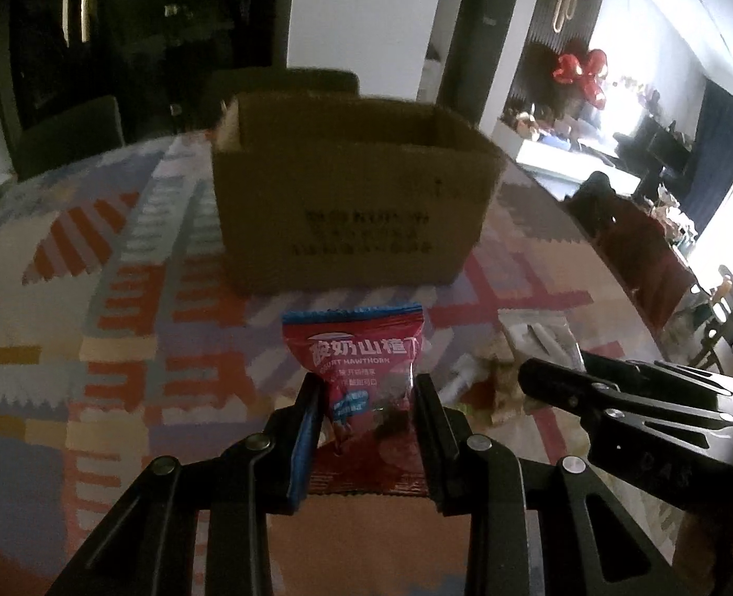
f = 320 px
camera distance difference the open cardboard box near (351,197) vs the red hawthorn snack packet near (361,365): 125mm.
lens-to-point at (274,194) distance: 215mm.
sensor-to-point at (170,489) distance: 55mm.
